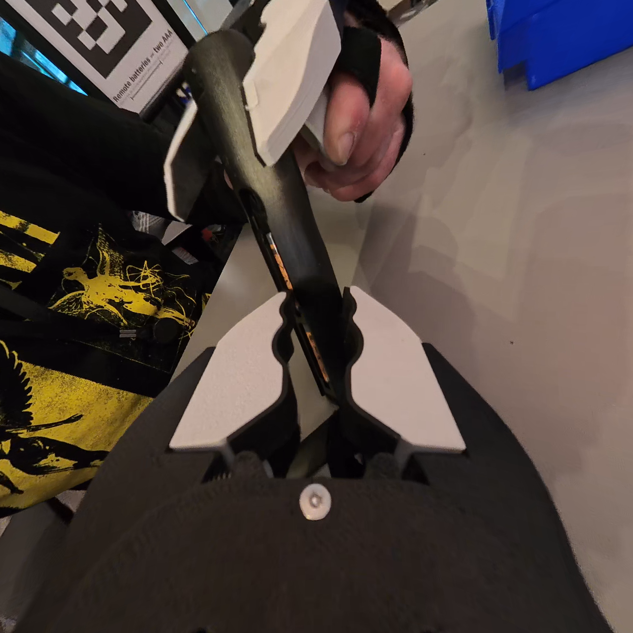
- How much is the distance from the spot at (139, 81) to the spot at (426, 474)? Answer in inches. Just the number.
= 32.3
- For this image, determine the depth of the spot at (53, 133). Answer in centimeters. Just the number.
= 28.2
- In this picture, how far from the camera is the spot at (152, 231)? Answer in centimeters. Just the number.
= 69.4
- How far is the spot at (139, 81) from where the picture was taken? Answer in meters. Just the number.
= 0.552
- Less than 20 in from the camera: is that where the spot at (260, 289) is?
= yes
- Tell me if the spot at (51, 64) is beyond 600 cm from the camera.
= no
